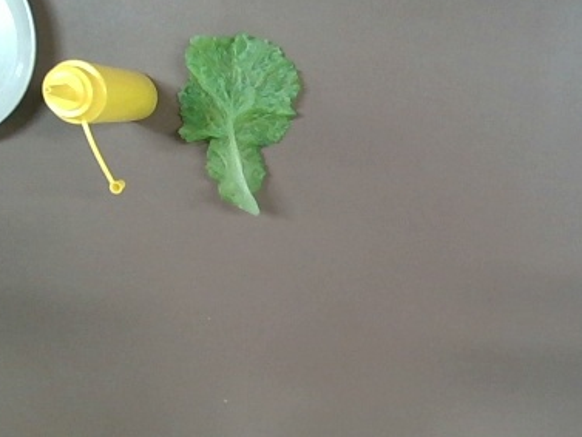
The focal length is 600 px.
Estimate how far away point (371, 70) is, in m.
0.58
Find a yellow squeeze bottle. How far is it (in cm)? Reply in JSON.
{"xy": [84, 93], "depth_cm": 44.4}
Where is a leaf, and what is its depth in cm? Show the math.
Location: (238, 93)
Endpoints: (208, 171), (256, 38)
Size in pixels = sqrt((256 - 208)^2 + (171 - 38)^2) = 141 px
Actual size: about 13.6 cm
Depth = focal length * actual size / size in pixels = 600 * 13.6 / 141 = 57.9 cm
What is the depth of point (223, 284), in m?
0.63
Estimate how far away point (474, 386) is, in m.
0.65
